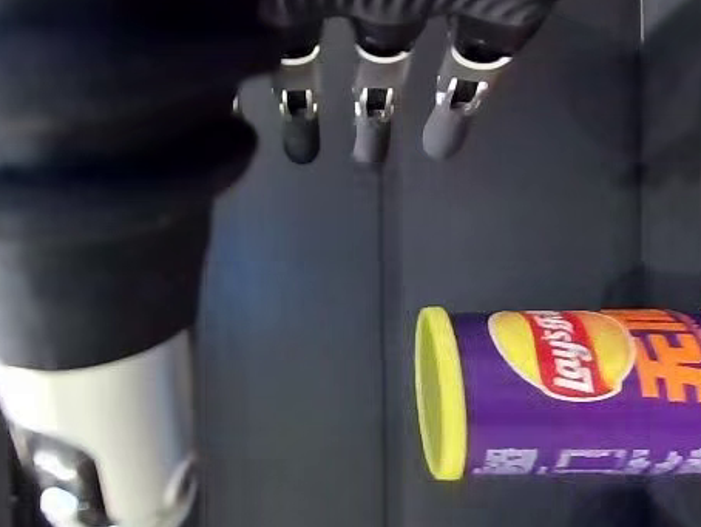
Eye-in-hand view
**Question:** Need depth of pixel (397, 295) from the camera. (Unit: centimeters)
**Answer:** 38.4 centimeters

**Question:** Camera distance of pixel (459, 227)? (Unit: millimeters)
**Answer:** 390 millimeters

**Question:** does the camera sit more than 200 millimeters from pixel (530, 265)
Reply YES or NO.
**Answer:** YES

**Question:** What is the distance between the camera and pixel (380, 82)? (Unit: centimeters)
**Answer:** 15.8 centimeters

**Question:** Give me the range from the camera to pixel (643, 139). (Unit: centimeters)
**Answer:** 40.2 centimeters

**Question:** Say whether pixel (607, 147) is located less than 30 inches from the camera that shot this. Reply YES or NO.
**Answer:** YES

